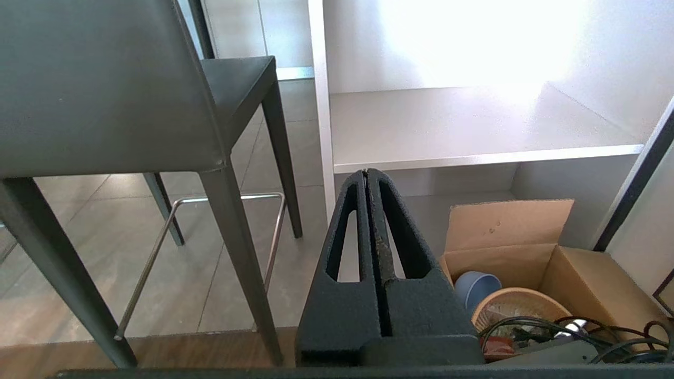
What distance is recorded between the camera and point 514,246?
664 mm

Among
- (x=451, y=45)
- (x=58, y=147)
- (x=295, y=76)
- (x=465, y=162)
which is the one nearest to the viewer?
(x=58, y=147)

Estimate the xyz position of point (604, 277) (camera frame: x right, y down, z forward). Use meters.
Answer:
(0.489, 0.157, 0.610)

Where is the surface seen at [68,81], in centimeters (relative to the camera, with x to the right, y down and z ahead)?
(-30.9, -12.7, 37.7)

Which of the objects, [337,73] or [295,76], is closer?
[337,73]

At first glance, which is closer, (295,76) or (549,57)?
(549,57)

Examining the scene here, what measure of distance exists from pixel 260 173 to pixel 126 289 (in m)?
0.619

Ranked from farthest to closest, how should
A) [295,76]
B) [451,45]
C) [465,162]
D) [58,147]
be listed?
[295,76], [451,45], [465,162], [58,147]

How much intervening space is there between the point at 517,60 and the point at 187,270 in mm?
1023

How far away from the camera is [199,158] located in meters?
0.437

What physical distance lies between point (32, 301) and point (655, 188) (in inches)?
57.51

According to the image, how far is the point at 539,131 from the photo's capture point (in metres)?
0.592

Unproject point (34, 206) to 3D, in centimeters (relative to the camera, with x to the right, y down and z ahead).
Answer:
(-47.3, 2.2, 51.2)

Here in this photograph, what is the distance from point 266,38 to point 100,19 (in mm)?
1887

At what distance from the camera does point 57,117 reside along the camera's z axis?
0.402 meters

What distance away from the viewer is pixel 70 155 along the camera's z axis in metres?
0.434

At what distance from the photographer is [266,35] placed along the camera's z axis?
203.7 cm

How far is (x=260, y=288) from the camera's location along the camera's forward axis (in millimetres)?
593

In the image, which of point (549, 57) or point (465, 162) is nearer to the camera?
point (465, 162)

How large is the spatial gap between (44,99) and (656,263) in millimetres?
935

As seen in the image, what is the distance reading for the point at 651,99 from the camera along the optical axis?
0.531 metres

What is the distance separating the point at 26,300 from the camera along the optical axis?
0.914 metres

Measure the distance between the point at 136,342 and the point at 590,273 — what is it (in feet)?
3.275
